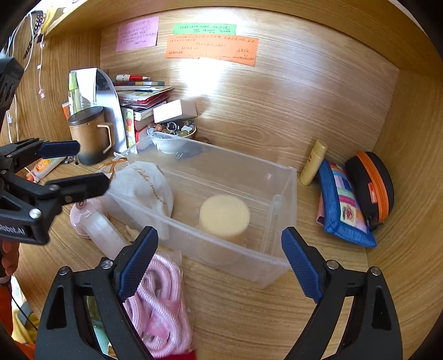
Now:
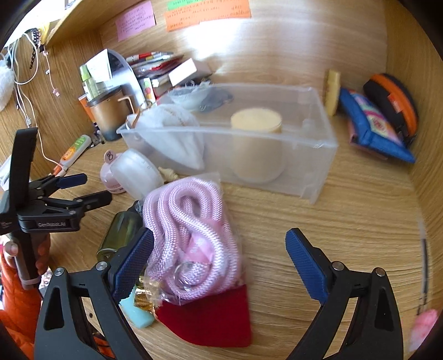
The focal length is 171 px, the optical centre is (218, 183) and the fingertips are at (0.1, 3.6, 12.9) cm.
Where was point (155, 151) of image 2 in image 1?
[124, 213]
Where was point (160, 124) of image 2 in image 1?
[132, 193]
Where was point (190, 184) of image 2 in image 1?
[154, 264]
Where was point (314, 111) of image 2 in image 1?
[288, 190]
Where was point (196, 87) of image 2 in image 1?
[176, 136]
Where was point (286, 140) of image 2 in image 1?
[247, 254]
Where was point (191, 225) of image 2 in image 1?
[152, 305]
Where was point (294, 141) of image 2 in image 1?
[254, 256]
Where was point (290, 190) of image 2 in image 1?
[243, 275]
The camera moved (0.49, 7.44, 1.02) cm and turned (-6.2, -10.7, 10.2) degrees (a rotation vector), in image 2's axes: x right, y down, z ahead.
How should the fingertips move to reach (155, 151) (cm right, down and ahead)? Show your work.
In image 1: (124, 213)
Lens distortion: too large to triangulate
Depth by eye ≈ 20.7 cm
Right of the camera ≈ -8.2 cm
Down from the camera ≈ -4.1 cm
From the fingertips = (right, down, depth) - fingertips = (-8.2, -4.1, 20.7) - (0.1, 3.6, 12.9) = (-8.3, -7.7, 7.8) cm
Would the fingertips close on that exact spot? no
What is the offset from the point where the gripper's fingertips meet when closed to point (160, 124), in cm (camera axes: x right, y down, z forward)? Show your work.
In image 1: (132, 193)
Lens distortion: too large to triangulate
Depth by eye ≈ 18.3 cm
Right of the camera ≈ -6.8 cm
Down from the camera ≈ -6.9 cm
From the fingertips = (right, down, depth) - fingertips = (-6.8, -6.9, 18.3) - (0.1, 3.6, 12.9) = (-6.9, -10.5, 5.4) cm
Would the fingertips close on that exact spot? no
